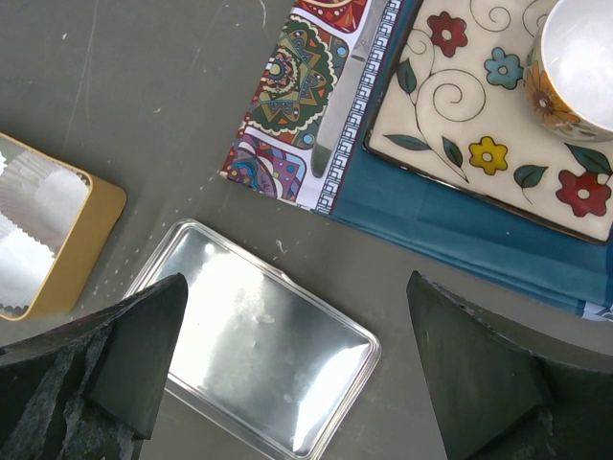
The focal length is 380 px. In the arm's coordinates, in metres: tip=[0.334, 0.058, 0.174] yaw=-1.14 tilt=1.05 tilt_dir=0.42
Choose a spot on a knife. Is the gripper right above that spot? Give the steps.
Knife: pixel (341, 100)
Going straight down, the gripper lands at: (297, 293)
Error right in the image ≈ 0.036 m
Error up in the image ≈ 0.163 m
Image right, in the arm's axes = (cos(yaw), sin(yaw)) = (cos(-1.14), sin(-1.14)) = (0.418, -0.909)
Image up, in the arm's axes = (-sin(yaw), cos(yaw)) = (0.909, 0.418)
Move = error right · image right + error up · image up = 0.036 · (0.418, -0.909) + 0.163 · (0.909, 0.418) = (0.163, 0.035) m
Target = tip + move = (0.334, 0.058) + (0.163, 0.035) = (0.497, 0.093) m
Distance to move = √(0.163² + 0.035²) = 0.167 m
Lined up (within 0.02 m)? 0.167 ≥ 0.02, so no
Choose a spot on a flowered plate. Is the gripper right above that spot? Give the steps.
Flowered plate: pixel (454, 122)
Going straight down, the gripper lands at: (297, 293)
Error right in the image ≈ 0.129 m
Error up in the image ≈ 0.140 m
Image right, in the arm's axes = (cos(yaw), sin(yaw)) = (cos(-1.14), sin(-1.14)) = (0.418, -0.909)
Image up, in the arm's axes = (-sin(yaw), cos(yaw)) = (0.909, 0.418)
Move = error right · image right + error up · image up = 0.129 · (0.418, -0.909) + 0.140 · (0.909, 0.418) = (0.181, -0.059) m
Target = tip + move = (0.334, 0.058) + (0.181, -0.059) = (0.515, -0.001) m
Distance to move = √(0.181² + (-0.059)²) = 0.190 m
Lined up (within 0.02 m)? 0.190 ≥ 0.02, so no
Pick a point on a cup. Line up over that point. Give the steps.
Cup: pixel (569, 64)
Going straight down, the gripper lands at: (297, 293)
Error right in the image ≈ 0.222 m
Error up in the image ≈ 0.183 m
Image right, in the arm's axes = (cos(yaw), sin(yaw)) = (cos(-1.14), sin(-1.14)) = (0.418, -0.909)
Image up, in the arm's axes = (-sin(yaw), cos(yaw)) = (0.909, 0.418)
Move = error right · image right + error up · image up = 0.222 · (0.418, -0.909) + 0.183 · (0.909, 0.418) = (0.259, -0.125) m
Target = tip + move = (0.334, 0.058) + (0.259, -0.125) = (0.593, -0.067) m
Distance to move = √(0.259² + (-0.125)²) = 0.288 m
Lined up already (within 0.02 m)? 0.288 ≥ 0.02, so no
